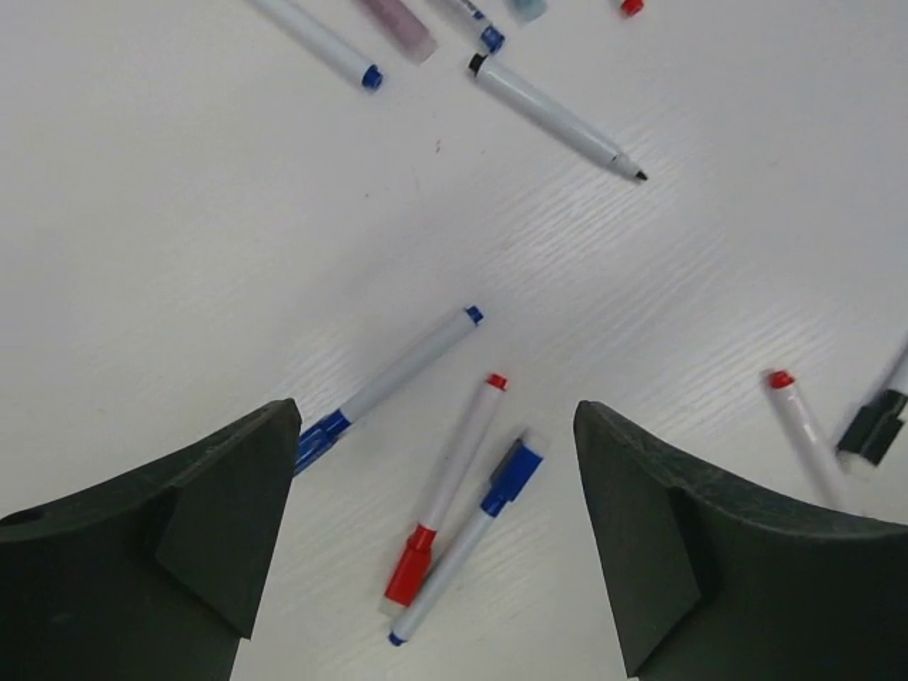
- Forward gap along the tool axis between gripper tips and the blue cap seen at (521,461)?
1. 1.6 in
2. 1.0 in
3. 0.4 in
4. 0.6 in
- 2.
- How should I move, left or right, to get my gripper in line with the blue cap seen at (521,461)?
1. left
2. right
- 2.
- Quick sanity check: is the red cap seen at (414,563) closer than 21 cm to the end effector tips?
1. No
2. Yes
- 2.
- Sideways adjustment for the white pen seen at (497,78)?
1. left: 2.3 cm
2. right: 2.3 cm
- 2.
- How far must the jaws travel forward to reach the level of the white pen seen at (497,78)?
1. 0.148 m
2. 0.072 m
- 1.
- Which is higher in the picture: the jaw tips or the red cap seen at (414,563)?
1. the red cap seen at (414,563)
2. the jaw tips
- 2.
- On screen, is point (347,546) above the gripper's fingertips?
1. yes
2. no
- 2.
